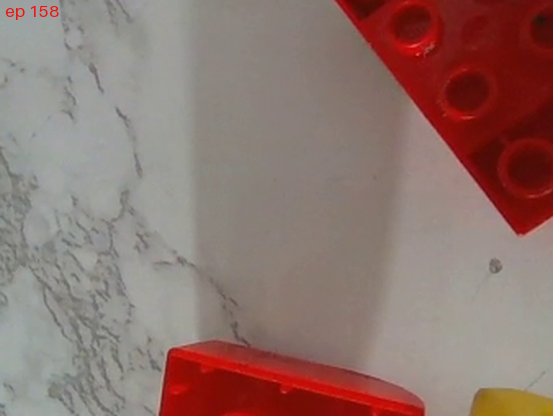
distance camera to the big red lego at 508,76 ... 0.11 m
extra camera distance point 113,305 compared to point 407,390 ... 0.03 m
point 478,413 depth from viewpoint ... 0.09 m
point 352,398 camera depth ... 0.11 m
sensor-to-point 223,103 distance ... 0.15 m
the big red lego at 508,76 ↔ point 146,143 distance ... 0.09 m
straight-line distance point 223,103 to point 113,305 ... 0.06 m
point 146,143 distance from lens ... 0.16 m
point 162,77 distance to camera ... 0.16 m
